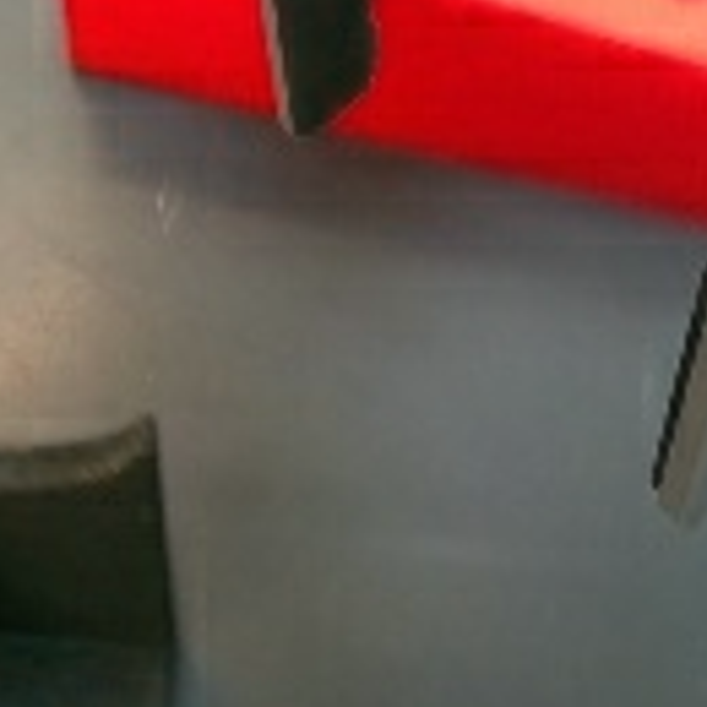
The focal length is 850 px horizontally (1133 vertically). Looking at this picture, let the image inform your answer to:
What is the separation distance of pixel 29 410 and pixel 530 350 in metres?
0.142

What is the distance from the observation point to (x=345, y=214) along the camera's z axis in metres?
0.274

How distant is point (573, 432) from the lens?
0.248 m

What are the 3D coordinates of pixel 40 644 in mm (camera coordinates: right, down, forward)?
(-70, 49, 197)

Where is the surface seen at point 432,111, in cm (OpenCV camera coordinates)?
(2.6, -5.9, 27.7)

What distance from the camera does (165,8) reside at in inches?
10.45

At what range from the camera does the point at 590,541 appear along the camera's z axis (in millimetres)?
233

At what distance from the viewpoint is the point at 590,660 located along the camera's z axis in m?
0.217

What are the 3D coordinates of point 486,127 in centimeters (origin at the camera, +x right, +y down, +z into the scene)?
(4.4, -5.5, 27.9)

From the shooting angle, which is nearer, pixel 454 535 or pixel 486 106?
pixel 454 535

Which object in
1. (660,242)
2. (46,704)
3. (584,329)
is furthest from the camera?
(660,242)

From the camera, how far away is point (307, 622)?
214 millimetres

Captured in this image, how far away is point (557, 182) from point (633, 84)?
3.9cm

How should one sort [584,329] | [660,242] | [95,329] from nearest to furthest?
1. [95,329]
2. [584,329]
3. [660,242]

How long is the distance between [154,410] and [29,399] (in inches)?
1.24

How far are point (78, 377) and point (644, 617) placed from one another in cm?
16.1

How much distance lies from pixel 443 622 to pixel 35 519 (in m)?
0.103

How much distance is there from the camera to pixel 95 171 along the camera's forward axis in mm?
269

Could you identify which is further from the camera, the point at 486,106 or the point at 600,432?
the point at 486,106

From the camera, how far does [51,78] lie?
28.3cm

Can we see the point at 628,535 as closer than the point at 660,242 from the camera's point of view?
Yes

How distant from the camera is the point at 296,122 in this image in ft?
0.597

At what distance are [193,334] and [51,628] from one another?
7.6 cm
